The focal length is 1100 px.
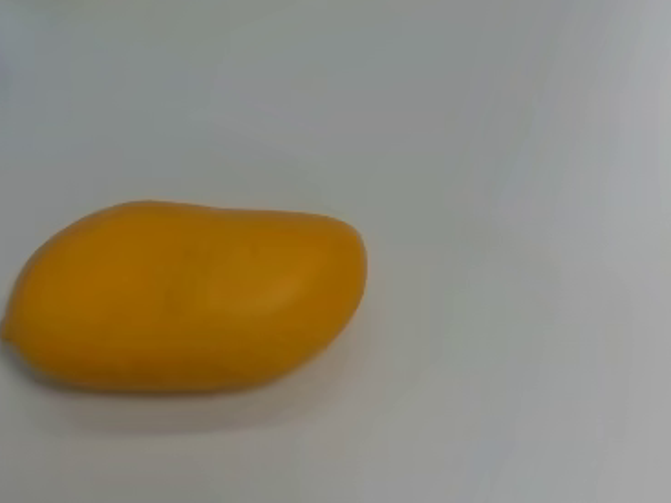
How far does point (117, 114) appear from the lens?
0.461 m

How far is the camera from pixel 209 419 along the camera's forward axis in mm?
387

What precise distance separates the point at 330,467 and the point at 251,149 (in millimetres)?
139

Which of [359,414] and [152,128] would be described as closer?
[359,414]

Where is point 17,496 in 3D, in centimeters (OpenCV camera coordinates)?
(-10.6, 8.2, 37.6)

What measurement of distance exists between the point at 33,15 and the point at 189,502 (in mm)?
242

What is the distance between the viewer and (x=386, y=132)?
0.449 m

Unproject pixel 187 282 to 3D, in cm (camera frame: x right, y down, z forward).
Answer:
(-4.7, 1.0, 35.2)

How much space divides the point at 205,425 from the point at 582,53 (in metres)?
0.223

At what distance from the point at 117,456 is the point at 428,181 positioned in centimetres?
15.7

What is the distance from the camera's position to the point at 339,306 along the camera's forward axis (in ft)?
1.206

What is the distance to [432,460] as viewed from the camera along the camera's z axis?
1.231 ft

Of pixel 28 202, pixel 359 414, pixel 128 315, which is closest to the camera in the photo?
pixel 128 315

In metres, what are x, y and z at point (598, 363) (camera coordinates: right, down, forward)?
(0.092, 0.039, 0.391)

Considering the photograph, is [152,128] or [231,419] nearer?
[231,419]

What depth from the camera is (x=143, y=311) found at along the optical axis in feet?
1.150

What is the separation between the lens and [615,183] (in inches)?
16.96

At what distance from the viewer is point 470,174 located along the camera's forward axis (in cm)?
43.6

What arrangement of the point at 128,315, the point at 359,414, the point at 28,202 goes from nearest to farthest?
the point at 128,315
the point at 359,414
the point at 28,202

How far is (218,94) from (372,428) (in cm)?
16.4

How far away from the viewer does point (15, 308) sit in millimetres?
364

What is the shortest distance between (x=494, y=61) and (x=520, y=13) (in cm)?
3.0

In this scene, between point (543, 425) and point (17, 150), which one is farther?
point (17, 150)
